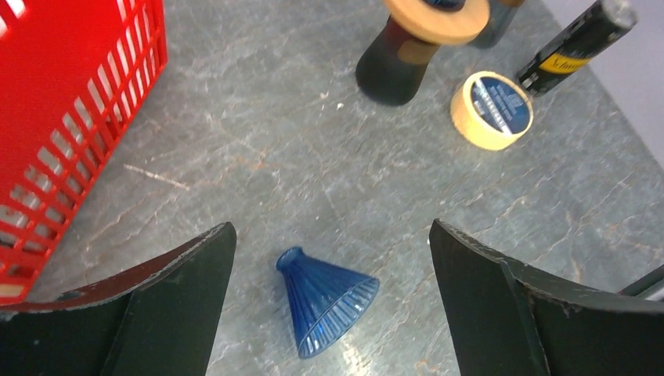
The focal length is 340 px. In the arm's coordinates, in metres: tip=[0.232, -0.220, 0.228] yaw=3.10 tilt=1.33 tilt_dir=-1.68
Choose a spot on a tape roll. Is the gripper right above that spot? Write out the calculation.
Tape roll: pixel (489, 107)
Where the gripper would land: (281, 297)
Error right in the picture: about 0.254 m
Error up in the picture: about 0.243 m
Picture right, in the arm's axes = (cos(yaw), sin(yaw)) = (cos(3.10), sin(3.10)) = (-0.999, 0.042)
Picture up, in the arm's axes = (-sin(yaw), cos(yaw)) = (-0.042, -0.999)
Move = error right * picture right + error up * picture up = 0.254 * (-0.999, 0.042) + 0.243 * (-0.042, -0.999) = (-0.264, -0.232) m
Goal = tip + move = (0.232, -0.220) + (-0.264, -0.232) = (-0.032, -0.452) m
Length of the move = sqrt((-0.264)^2 + (-0.232)^2) = 0.351 m
Lined up (within 0.02 m)? 0.351 >= 0.02, so no
